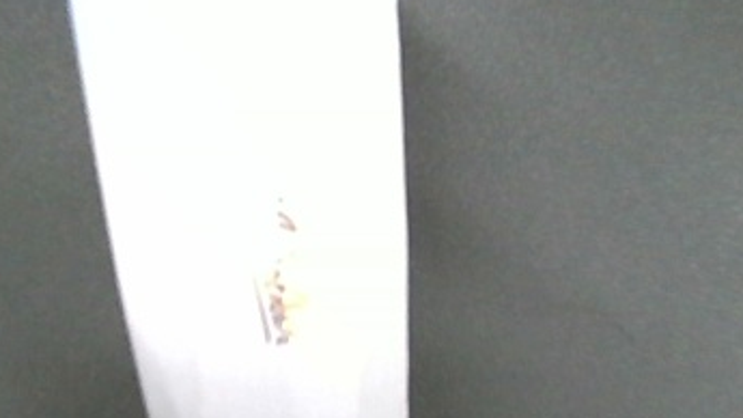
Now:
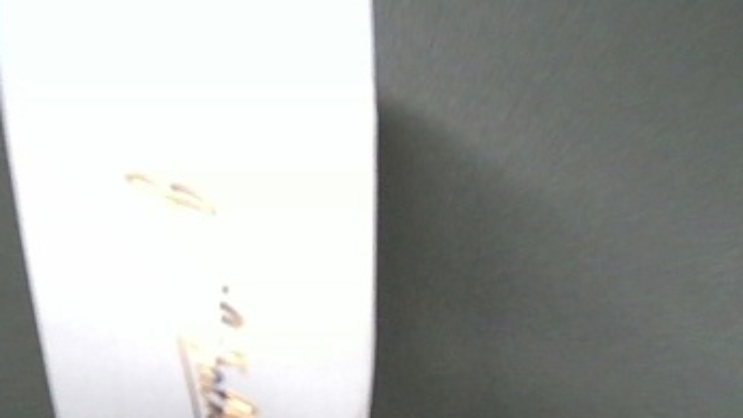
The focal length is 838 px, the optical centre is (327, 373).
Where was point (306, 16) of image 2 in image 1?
moved
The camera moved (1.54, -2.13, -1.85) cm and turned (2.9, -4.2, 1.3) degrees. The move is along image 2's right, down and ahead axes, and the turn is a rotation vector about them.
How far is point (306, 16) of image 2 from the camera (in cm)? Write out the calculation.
Same point in image 1: it moved, so can't triangulate
Depth: about 8.4 cm
